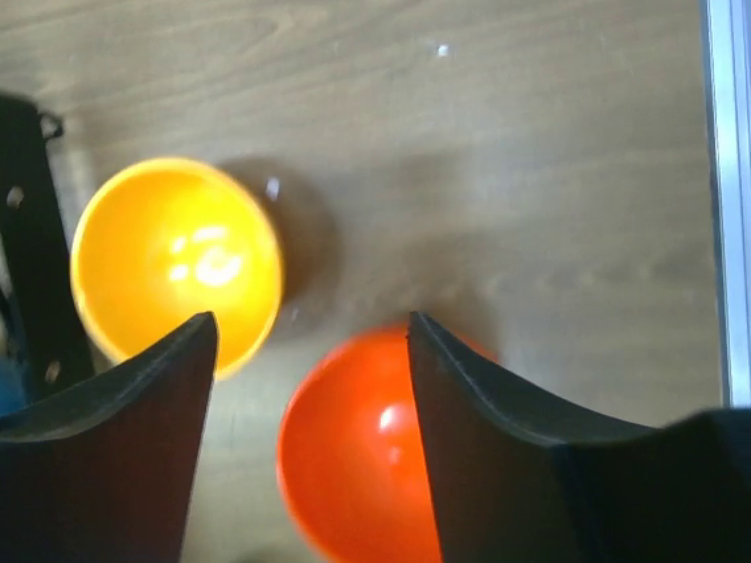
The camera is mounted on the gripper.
**Question:** Is the gripper more to the left than the orange-yellow bowl at <173, 243> is?
**Answer:** No.

**Question:** What's the approach-axis offset to the orange-yellow bowl at <173, 243> from the fingertips (centimetres)?
**Answer:** Around 11.2 cm to go.

